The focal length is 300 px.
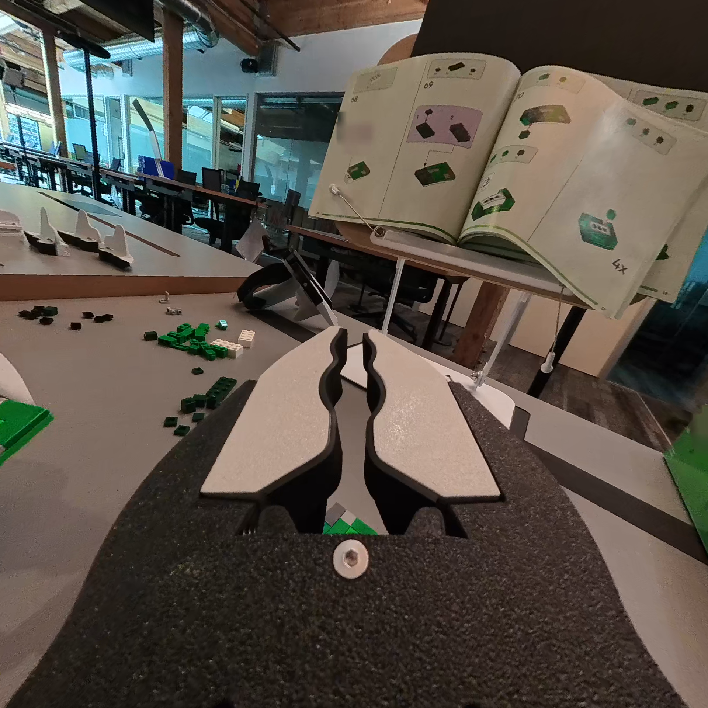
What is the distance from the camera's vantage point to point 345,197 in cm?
34.8

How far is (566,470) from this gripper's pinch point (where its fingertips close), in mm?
282

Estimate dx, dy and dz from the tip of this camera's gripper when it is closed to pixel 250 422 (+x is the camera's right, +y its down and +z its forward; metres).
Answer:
(-0.028, 0.028, -0.064)

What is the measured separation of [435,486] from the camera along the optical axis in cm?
6.5

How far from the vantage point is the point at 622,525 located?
0.783 ft

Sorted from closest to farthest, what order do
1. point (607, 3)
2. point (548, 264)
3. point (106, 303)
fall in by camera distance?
point (548, 264), point (607, 3), point (106, 303)

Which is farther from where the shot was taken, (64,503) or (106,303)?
(106,303)

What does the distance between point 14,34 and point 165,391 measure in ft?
28.343

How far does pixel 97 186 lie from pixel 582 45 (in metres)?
5.083

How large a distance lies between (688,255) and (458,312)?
3.572 metres

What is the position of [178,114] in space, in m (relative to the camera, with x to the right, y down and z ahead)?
(-2.448, -3.341, 4.138)

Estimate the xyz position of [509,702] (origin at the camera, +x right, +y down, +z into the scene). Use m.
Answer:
(0.019, 0.043, 0.037)

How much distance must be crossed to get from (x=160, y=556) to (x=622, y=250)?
357 millimetres

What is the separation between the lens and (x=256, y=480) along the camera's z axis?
0.214 ft

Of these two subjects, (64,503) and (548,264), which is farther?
(548,264)

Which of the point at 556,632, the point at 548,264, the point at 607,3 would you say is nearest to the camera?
the point at 556,632

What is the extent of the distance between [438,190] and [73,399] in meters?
0.365

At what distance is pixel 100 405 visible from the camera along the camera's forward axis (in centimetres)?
22.7

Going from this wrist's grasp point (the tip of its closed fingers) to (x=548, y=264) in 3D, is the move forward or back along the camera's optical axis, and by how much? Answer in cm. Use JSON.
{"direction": "forward", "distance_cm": 10.1}

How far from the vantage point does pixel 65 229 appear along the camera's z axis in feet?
1.966

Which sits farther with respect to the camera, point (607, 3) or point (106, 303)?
point (106, 303)

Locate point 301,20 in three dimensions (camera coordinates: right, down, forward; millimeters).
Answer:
(-714, -4528, 4037)

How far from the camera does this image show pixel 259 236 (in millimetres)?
3155

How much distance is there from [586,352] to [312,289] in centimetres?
362.6

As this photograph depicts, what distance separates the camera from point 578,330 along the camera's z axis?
3096 mm

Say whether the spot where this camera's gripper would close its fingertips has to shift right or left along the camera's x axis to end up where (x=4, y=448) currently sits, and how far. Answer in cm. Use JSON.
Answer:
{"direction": "left", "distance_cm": 12.0}

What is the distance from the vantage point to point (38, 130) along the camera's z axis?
4954mm
